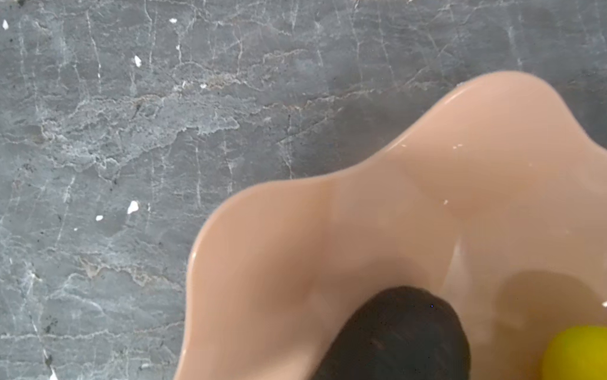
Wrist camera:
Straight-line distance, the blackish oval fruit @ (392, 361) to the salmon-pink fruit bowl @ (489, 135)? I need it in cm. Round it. Approx. 8 centimeters.
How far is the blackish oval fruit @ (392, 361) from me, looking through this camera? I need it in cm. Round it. Approx. 12 centimeters.
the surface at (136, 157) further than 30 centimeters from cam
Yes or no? No.
